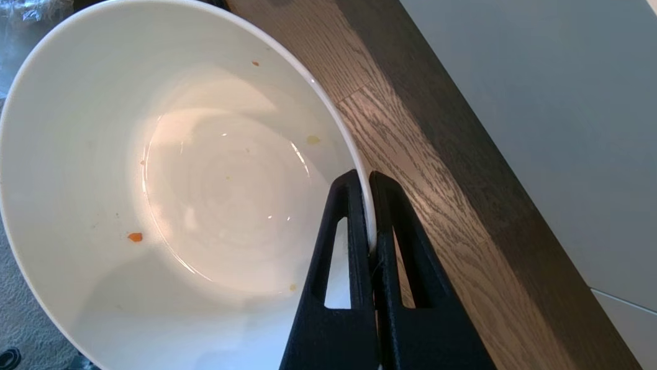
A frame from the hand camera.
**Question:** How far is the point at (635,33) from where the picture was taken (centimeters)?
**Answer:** 25.7 cm

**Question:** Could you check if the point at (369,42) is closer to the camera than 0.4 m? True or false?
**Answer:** false

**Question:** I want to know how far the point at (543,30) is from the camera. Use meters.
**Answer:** 0.330 m

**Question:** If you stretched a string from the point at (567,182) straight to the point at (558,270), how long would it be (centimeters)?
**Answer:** 27.0 cm

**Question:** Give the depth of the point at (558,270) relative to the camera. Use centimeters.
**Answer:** 62.8 cm

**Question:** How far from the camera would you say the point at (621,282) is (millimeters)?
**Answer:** 435 mm

